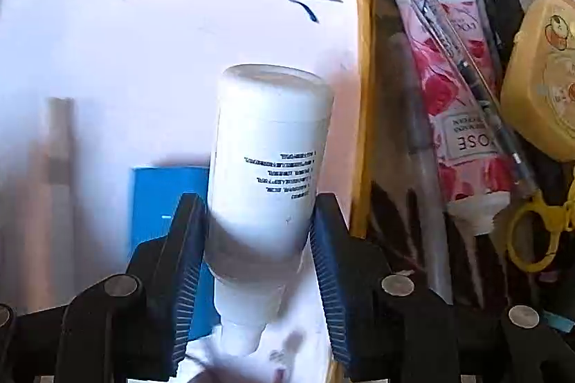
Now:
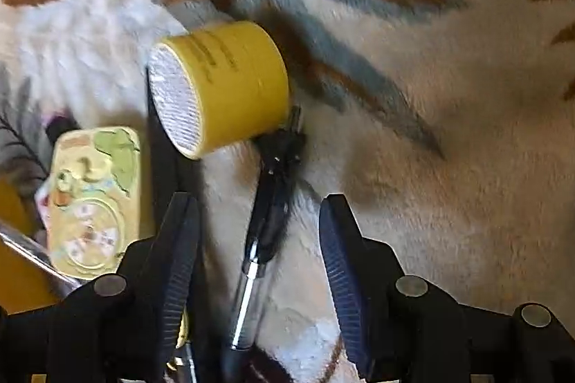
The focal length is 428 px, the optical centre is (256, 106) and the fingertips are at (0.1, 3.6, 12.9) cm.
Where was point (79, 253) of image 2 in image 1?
[561, 103]
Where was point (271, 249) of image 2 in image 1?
out of view
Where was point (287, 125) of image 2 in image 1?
out of view
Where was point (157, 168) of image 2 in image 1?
out of view
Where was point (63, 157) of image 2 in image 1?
[559, 5]
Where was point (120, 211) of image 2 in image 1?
out of view
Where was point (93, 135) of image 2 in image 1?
out of view
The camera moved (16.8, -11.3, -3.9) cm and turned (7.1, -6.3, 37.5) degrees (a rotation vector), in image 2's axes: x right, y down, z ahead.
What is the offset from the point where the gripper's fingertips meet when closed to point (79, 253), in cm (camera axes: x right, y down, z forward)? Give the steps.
In image 1: (561, 103)
Lens distortion: too large to triangulate
Depth by eye ≈ 15.0 cm
Right of the camera ≈ -6.9 cm
Down from the camera ≈ 5.7 cm
From the fingertips = (right, down, depth) − fingertips = (-6.9, 5.7, 15.0) − (0.1, 3.6, 12.9) = (-7.0, 2.1, 2.1) cm
Would closing now pinch that exact spot? no
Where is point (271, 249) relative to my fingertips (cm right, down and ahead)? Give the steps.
In image 1: out of view, so can't triangulate
Depth by eye ≈ 13.5 cm
Right of the camera ≈ 0.5 cm
Down from the camera ≈ 4.7 cm
From the fingertips = (right, down, depth) − fingertips = (0.5, 4.7, 13.5) − (0.1, 3.6, 12.9) = (0.4, 1.1, 0.6) cm
Would closing now pinch that exact spot? maybe
